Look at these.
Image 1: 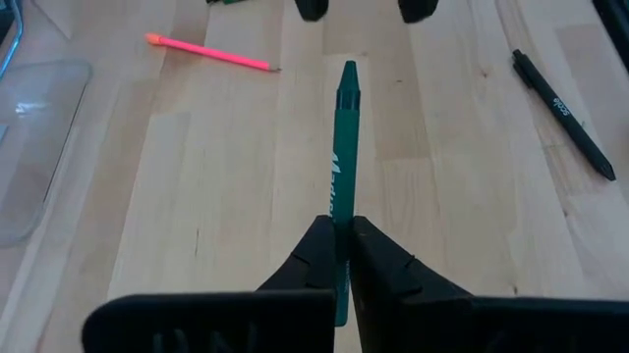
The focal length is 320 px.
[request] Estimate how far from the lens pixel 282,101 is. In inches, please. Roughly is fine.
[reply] 13
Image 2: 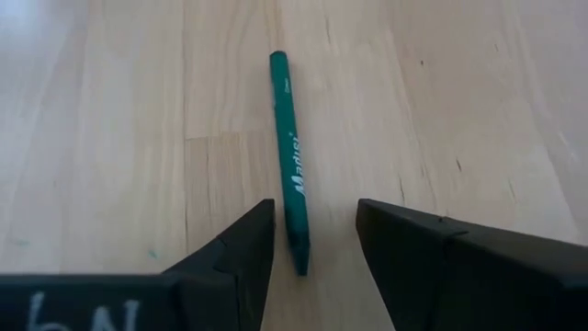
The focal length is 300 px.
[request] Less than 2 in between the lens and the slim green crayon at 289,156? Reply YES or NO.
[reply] NO
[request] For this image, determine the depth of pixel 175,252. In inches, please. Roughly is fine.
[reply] 4
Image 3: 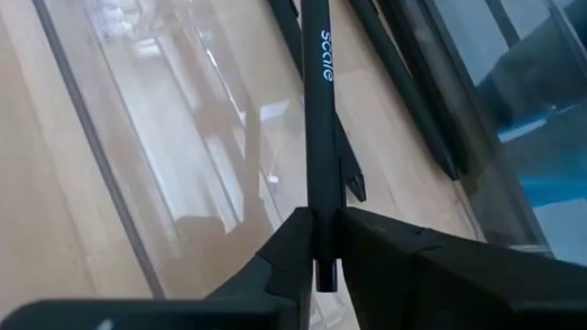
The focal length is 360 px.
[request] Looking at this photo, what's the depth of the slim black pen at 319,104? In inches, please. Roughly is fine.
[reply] 5
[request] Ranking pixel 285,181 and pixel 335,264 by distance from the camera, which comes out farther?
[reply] pixel 285,181
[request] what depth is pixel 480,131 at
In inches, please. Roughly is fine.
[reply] 8
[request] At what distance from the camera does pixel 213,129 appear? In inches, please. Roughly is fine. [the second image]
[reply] 5
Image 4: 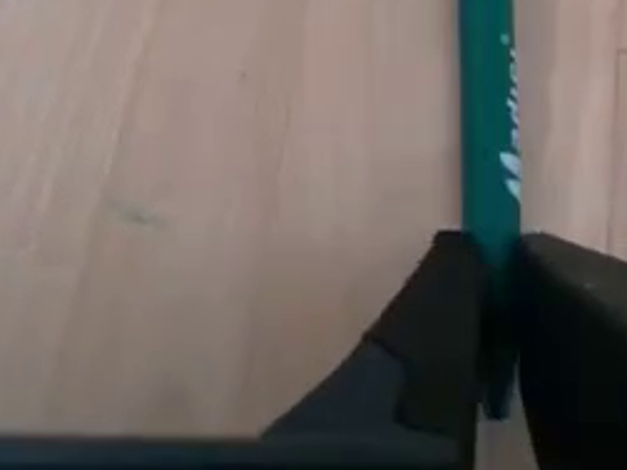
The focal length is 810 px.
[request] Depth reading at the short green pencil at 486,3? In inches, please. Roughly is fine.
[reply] 4
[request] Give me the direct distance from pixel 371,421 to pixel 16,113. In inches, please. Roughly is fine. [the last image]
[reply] 3
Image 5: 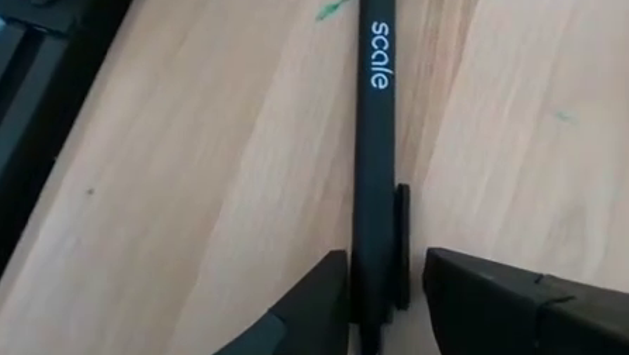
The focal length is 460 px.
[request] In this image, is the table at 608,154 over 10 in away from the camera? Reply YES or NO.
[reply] NO
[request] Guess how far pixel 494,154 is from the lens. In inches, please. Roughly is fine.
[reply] 4
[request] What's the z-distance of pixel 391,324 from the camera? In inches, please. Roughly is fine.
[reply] 4
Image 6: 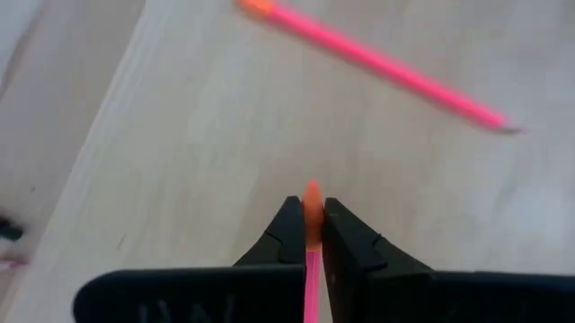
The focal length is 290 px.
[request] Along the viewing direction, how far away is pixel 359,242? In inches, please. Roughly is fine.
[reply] 3
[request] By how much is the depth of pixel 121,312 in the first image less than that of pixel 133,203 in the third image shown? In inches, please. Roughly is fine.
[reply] 5
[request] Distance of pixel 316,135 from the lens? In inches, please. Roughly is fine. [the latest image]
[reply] 7
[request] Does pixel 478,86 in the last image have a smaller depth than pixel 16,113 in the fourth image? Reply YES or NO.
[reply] NO
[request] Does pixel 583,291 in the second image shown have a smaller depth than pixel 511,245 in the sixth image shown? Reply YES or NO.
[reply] YES
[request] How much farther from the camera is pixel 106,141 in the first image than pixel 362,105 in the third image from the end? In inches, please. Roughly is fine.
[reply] 9
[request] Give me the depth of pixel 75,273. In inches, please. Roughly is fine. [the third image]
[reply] 6
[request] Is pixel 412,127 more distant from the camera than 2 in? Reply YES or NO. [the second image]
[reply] YES
